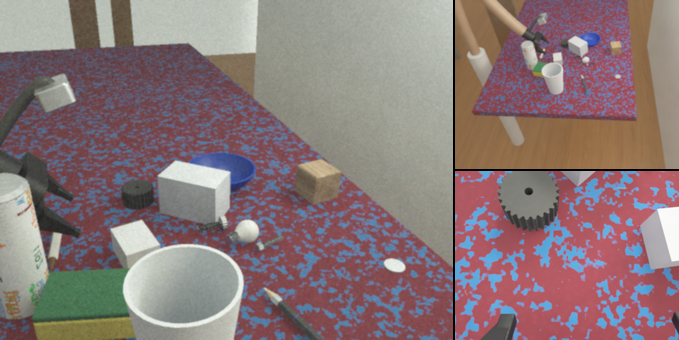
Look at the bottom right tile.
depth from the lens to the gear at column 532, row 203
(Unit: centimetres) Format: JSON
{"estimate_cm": 14.5}
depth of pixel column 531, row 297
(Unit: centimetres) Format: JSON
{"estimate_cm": 15.2}
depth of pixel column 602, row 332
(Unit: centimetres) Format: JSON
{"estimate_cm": 15.0}
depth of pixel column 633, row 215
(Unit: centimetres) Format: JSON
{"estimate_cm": 17.4}
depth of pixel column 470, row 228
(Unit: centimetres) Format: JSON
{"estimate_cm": 16.1}
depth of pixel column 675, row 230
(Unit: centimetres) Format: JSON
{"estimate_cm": 14.1}
